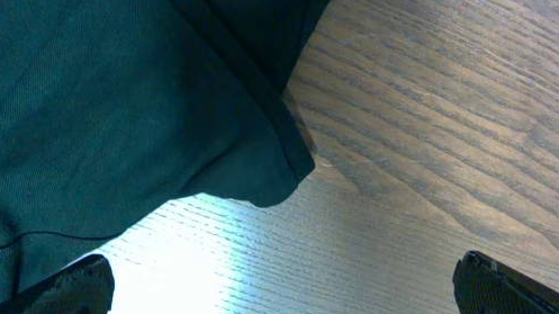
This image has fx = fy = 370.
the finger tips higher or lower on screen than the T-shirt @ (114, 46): Lower.
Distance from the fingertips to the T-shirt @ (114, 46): 143 millimeters.
